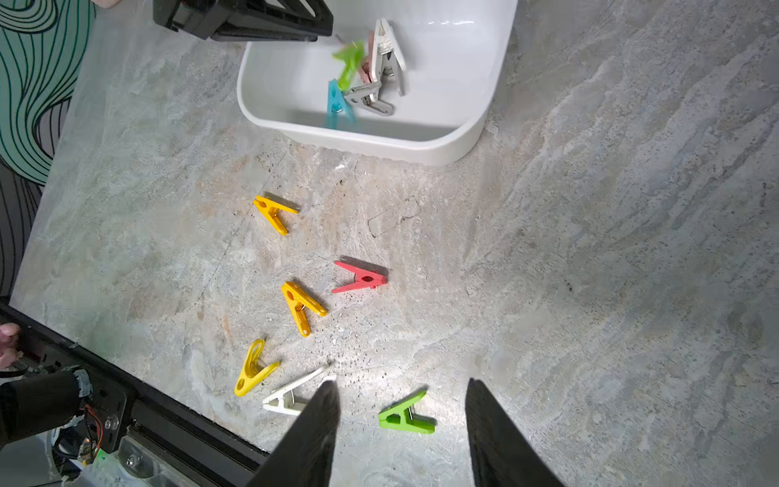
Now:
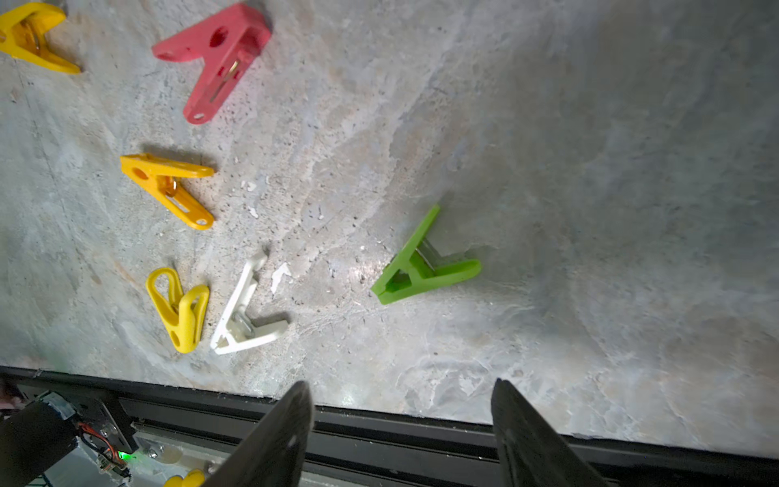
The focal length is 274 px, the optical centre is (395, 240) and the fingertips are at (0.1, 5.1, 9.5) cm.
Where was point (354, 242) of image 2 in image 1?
[379, 385]
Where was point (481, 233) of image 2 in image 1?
[438, 413]
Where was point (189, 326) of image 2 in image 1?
[256, 381]
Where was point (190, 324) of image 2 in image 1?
[257, 380]
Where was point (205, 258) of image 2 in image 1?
[289, 346]
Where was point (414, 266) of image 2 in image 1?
[404, 414]
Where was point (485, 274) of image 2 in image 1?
[434, 435]
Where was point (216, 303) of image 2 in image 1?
[277, 374]
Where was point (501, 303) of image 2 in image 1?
[437, 454]
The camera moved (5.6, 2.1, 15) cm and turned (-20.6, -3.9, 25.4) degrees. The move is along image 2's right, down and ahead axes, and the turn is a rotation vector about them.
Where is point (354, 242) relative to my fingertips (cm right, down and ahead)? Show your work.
In image 1: (379, 385)
Lens distortion: small, but non-square pixels can throw off triangulation
Depth: about 12.9 cm
Right of the camera = (x - centre x) * depth / focal length = (354 - 395) * 12.9 / 274 = -1.9 cm
Down from the camera = (y - centre y) * depth / focal length = (242 - 240) * 12.9 / 274 = 0.1 cm
From the fingertips = (right, down, depth) - fingertips = (-1.9, 0.1, 12.9) - (0.1, 5.1, 9.5) = (-2.0, -5.0, 3.4) cm
Between the fingers? no
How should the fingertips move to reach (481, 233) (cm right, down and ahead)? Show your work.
In image 1: (438, 413)
Lens distortion: small, but non-square pixels can throw off triangulation
Depth: about 11.0 cm
Right of the camera = (x - centre x) * depth / focal length = (481 - 395) * 11.0 / 274 = 3.5 cm
Down from the camera = (y - centre y) * depth / focal length = (233 - 240) * 11.0 / 274 = -0.3 cm
From the fingertips = (right, down, depth) - fingertips = (3.5, -0.3, 11.0) - (0.1, 5.1, 9.5) = (3.4, -5.4, 1.5) cm
Between the fingers? no
